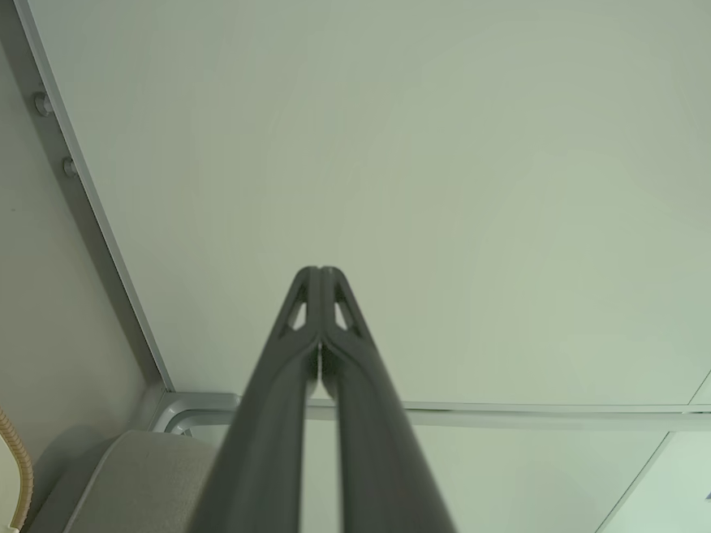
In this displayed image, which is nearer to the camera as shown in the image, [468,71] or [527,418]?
[468,71]

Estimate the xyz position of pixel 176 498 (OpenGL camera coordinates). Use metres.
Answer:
(-0.264, -0.347, -0.558)

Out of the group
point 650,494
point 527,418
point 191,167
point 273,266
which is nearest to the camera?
point 191,167

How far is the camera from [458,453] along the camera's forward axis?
0.96 metres

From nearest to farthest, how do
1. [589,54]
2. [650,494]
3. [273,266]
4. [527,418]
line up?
[589,54] < [273,266] < [527,418] < [650,494]

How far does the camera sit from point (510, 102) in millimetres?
536

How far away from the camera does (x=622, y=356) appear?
790mm

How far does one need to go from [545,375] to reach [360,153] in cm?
58.5

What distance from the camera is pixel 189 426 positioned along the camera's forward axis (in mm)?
911

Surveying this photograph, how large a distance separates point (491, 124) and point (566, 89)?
9.6 centimetres

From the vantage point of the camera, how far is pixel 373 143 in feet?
1.88

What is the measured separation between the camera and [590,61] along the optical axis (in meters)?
0.51

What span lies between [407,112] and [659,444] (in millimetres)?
927

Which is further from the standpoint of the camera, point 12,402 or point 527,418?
point 527,418

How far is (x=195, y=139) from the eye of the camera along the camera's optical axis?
1.853ft

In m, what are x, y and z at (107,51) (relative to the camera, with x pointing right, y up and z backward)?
(-0.341, 0.299, -0.492)

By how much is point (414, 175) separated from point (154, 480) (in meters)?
0.62

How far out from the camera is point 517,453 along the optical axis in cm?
95.1

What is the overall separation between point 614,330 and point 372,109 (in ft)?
1.93

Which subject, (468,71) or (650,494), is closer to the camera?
(468,71)

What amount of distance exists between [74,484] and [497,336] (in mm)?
774

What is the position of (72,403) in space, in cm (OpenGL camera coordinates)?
(-50.2, -24.7, -64.4)

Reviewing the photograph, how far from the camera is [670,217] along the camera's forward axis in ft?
2.04
